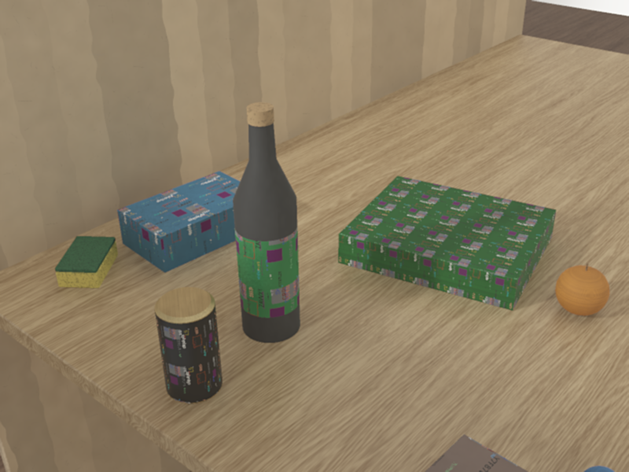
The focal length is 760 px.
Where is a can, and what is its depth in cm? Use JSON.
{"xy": [189, 344], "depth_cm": 82.4}
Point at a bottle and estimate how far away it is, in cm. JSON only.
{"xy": [266, 237], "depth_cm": 88.7}
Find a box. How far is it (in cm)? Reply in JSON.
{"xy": [182, 222], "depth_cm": 111.5}
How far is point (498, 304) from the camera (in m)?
1.023
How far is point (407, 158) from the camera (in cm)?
144.4
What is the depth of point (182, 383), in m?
0.851
